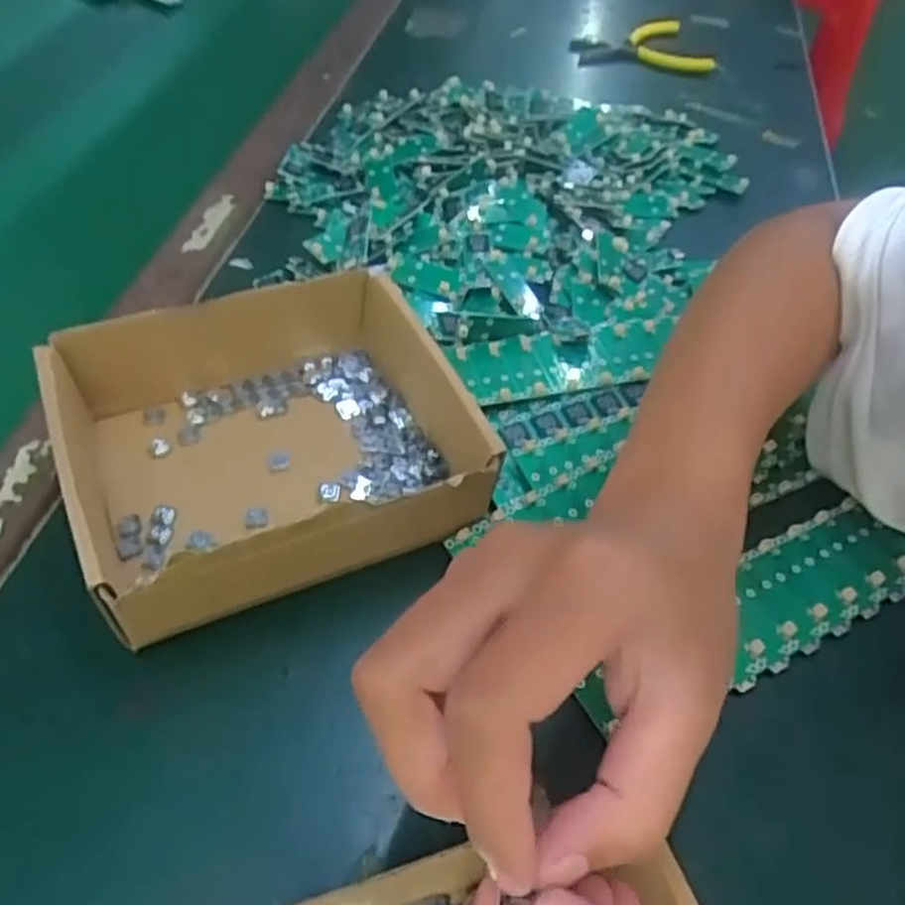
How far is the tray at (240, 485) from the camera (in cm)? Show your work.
Edge pixels: (71, 534), (468, 390)
True size across the line of sight: about 19.1 cm
Size in pixels = sqrt((468 - 71)^2 + (534 - 390)^2) = 422 px
Focal length: about 770 px
Distance = focal length * true size / size in pixels = 770 * 19.1 / 422 = 34.9 cm
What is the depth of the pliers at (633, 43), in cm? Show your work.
Edge pixels: (569, 47), (716, 59)
True size across the line of sight: about 13.8 cm
Size in pixels = sqrt((716 - 569)^2 + (59 - 47)^2) = 147 px
Distance = focal length * true size / size in pixels = 770 * 13.8 / 147 = 72.3 cm
